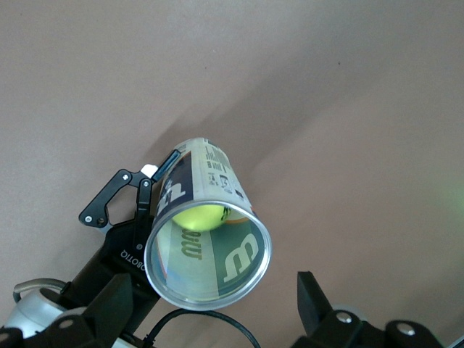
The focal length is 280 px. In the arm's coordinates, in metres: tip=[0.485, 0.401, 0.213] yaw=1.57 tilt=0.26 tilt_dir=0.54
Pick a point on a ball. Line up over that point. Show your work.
Ball: at (208, 217)
Where the gripper would land: (206, 211)
Gap right in the image ≈ 0.002 m
Gap up in the image ≈ -0.006 m
Image right, in the arm's axes = (cos(yaw), sin(yaw)) = (cos(1.57), sin(1.57)) = (0.001, 1.000)
Image up, in the arm's axes = (-sin(yaw), cos(yaw)) = (-1.000, 0.001)
Move = gap right × image right + gap up × image up = 0.002 × (0.001, 1.000) + (-0.006) × (-1.000, 0.001) = (0.006, 0.002) m
Goal = tip + move = (0.485, 0.401) + (0.006, 0.002) = (0.491, 0.403) m
Distance to move = √(0.006² + 0.002²) = 0.006 m
Lined up before moving (within 0.02 m)? 0.006 < 0.02, so yes
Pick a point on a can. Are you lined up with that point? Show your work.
Can: at (208, 248)
Where the gripper would land: (206, 211)
Gap right in the image ≈ -0.001 m
Gap up in the image ≈ -0.024 m
Image right, in the arm's axes = (cos(yaw), sin(yaw)) = (cos(1.57), sin(1.57)) = (0.001, 1.000)
Image up, in the arm's axes = (-sin(yaw), cos(yaw)) = (-1.000, 0.001)
Move = gap right × image right + gap up × image up = -0.001 × (0.001, 1.000) + (-0.024) × (-1.000, 0.001) = (0.024, -0.001) m
Goal = tip + move = (0.485, 0.401) + (0.024, -0.001) = (0.509, 0.400) m
Distance to move = √(0.024² + (-0.001)²) = 0.024 m
Lined up (within 0.02 m)? 0.024 ≥ 0.02, so no
